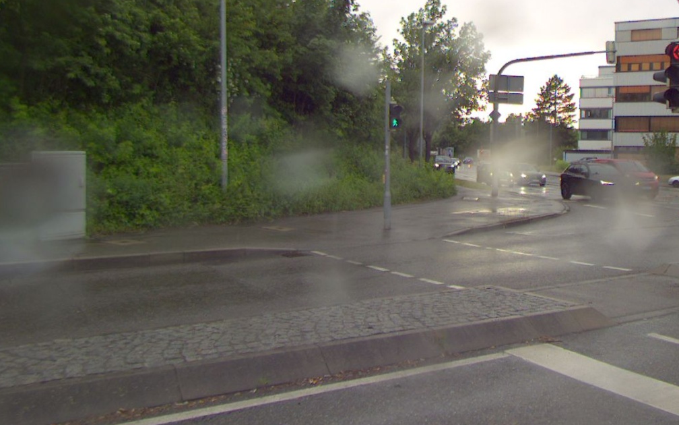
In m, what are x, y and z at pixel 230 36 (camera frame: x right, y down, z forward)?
(-2.95, -4.66, 18.66)

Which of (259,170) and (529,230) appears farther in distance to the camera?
(259,170)

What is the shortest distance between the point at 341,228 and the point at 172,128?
204 inches

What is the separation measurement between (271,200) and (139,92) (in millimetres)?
4278

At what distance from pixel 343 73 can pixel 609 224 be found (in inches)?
445

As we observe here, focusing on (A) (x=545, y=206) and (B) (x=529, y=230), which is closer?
(B) (x=529, y=230)

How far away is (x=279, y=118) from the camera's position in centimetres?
2173

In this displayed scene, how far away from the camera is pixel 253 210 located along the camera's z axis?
16125 millimetres

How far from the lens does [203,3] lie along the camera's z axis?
61.4 ft

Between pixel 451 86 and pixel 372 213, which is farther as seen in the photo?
pixel 451 86

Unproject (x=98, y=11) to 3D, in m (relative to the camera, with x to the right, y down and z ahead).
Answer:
(-5.14, -4.20, 15.05)

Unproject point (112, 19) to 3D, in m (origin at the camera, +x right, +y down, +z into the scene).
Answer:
(-4.98, -4.14, 15.48)

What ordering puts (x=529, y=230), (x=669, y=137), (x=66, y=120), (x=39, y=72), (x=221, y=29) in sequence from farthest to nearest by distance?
(x=669, y=137), (x=221, y=29), (x=39, y=72), (x=66, y=120), (x=529, y=230)

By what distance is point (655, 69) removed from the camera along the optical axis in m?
7.97

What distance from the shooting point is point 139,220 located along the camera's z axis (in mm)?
13745

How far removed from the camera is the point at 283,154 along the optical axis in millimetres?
19352

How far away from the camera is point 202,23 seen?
1905cm

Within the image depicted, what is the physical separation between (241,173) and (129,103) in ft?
10.8

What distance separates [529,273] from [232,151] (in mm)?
9793

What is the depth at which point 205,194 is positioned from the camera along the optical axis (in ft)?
50.1

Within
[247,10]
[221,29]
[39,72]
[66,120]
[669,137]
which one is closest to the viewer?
[66,120]

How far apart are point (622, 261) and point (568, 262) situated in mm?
998

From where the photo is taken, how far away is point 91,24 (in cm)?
1516
